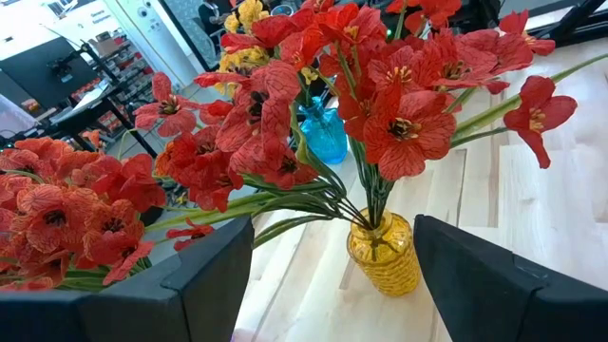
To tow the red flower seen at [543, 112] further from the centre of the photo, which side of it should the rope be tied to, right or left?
right
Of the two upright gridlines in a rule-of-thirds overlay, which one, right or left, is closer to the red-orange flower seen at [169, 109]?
left
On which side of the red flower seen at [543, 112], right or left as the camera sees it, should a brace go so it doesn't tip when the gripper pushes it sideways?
right
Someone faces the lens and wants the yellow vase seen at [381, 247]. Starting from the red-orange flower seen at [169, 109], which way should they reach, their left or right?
left
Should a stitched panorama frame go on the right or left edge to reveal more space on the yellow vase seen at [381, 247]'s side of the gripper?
right
